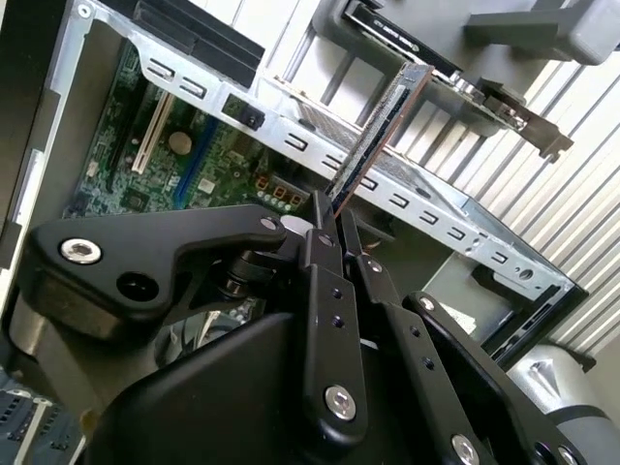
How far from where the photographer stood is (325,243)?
0.386 ft

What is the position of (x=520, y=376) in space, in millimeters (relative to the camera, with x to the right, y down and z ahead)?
(287, 196, 515)

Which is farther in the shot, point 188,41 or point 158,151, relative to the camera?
point 158,151

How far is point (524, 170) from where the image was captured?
15.60 inches

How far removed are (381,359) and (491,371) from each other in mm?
31

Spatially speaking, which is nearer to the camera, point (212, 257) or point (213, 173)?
point (212, 257)

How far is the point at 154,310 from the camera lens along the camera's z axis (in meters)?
0.065

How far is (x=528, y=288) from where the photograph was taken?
0.253 meters

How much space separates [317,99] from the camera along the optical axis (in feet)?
1.119

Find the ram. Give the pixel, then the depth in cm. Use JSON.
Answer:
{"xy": [373, 136], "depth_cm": 14.3}

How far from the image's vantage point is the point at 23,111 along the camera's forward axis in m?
0.173

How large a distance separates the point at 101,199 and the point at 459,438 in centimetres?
36.9

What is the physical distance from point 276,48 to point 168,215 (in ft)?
0.903

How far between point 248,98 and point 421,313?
12.6cm

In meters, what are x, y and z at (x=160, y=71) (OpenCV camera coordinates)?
(-0.066, -0.071, 0.169)

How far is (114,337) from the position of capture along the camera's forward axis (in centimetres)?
6.4

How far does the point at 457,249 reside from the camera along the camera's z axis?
23.1cm

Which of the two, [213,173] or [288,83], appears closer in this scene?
[288,83]
